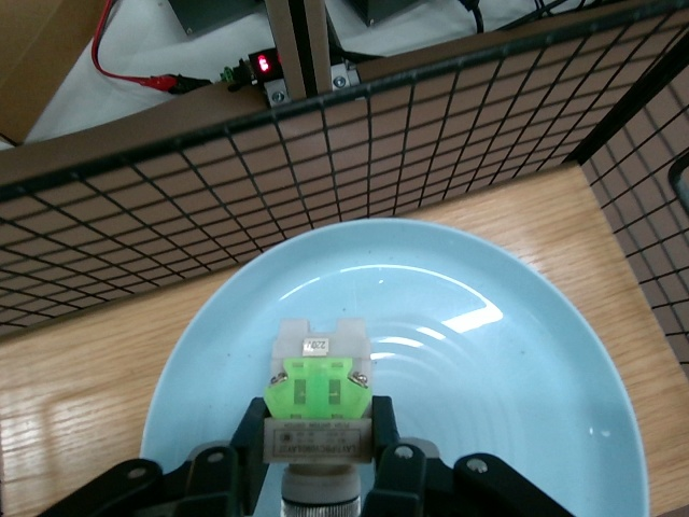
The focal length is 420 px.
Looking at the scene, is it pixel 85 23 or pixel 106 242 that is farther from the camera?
pixel 85 23

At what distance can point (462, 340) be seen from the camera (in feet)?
0.591

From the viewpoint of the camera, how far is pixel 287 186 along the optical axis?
0.152 metres

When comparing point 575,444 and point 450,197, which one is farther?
point 450,197

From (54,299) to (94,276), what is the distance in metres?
0.024

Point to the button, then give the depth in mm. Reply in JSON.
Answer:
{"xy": [320, 393], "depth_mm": 148}

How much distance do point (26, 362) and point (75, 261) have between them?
0.229 ft

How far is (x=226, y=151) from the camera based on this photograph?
15.0 centimetres

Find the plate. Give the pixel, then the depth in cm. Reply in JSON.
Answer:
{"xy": [517, 366], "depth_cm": 17.7}

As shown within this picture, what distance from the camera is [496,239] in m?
0.194

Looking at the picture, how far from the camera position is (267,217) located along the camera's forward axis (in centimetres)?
16.8

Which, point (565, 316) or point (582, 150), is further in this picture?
point (582, 150)

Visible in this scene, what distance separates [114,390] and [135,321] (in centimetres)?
3.0

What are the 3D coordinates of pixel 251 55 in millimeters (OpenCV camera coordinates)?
(-93, -201, 401)

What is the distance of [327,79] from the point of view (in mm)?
351

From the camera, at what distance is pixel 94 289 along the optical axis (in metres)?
0.178

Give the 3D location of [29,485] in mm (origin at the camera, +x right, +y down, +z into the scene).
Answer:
(-130, 91, 170)

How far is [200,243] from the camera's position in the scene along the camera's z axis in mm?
170

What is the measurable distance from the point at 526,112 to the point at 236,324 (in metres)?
0.139
